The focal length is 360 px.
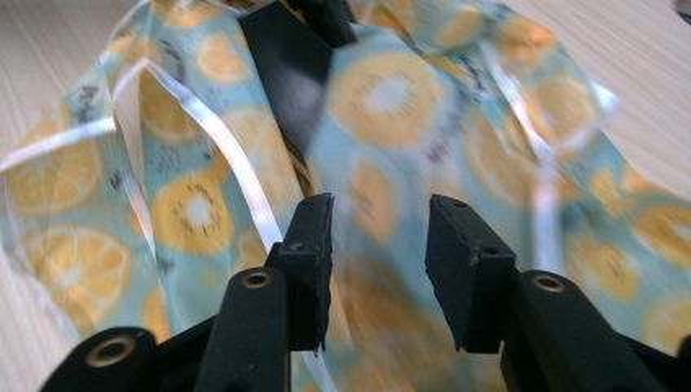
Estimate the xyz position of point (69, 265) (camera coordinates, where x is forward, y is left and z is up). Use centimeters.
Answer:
(17.4, 13.6, -3.4)

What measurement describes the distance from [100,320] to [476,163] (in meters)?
0.206

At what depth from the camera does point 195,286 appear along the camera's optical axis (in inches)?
6.32

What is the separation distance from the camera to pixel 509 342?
7.0 cm

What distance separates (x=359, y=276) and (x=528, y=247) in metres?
0.091

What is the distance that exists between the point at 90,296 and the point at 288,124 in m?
0.127

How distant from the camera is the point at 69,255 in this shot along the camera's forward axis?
175 millimetres

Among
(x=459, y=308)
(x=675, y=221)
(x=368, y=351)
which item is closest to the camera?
(x=459, y=308)

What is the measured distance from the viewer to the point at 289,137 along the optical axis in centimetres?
18.3

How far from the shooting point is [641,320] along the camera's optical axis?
17.3cm

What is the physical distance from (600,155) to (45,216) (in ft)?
1.005

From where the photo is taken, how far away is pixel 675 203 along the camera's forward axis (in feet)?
0.651

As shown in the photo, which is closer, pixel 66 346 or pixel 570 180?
pixel 66 346

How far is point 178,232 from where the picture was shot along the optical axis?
167 millimetres

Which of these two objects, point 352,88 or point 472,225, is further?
point 352,88

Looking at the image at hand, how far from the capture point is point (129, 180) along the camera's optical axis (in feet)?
0.603

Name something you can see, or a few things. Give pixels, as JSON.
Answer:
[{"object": "cloth", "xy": [392, 96]}]

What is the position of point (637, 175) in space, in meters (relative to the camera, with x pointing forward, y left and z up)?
(0.214, -0.178, 0.012)
